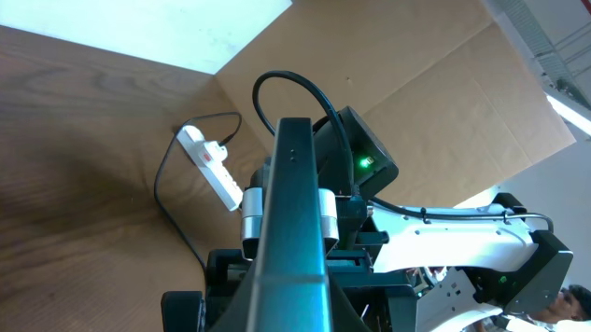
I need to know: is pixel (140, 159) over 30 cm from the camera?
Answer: yes
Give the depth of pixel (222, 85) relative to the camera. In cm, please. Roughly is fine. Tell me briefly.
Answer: Pixel (222, 85) sits about 108 cm away.
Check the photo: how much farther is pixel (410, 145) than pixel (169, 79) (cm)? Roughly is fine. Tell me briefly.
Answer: by 18 cm
